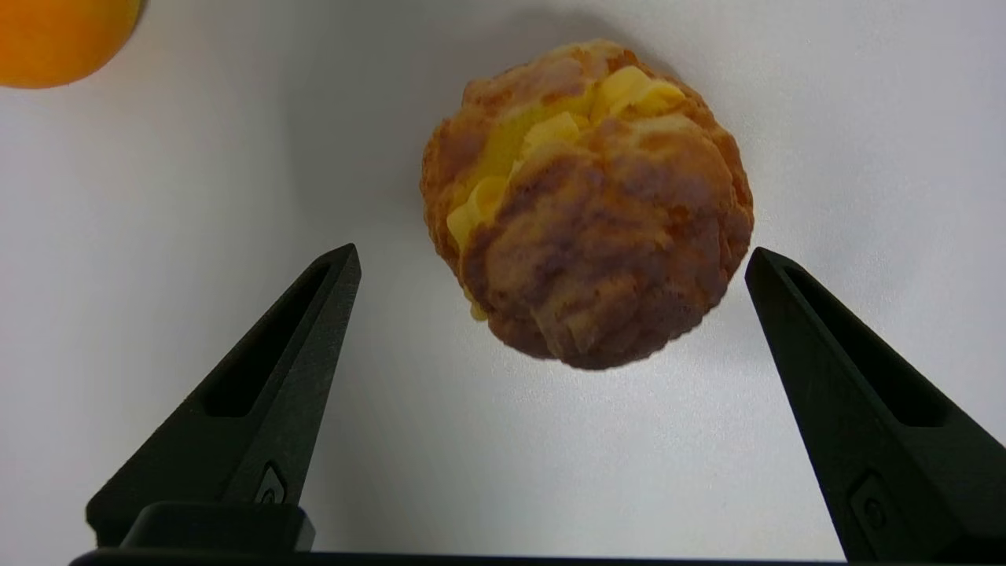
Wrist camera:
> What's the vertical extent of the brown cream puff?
The brown cream puff rises 6.4 cm from the table.
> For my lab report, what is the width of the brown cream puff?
A gripper closing on the brown cream puff needs an opening of about 6.8 cm.
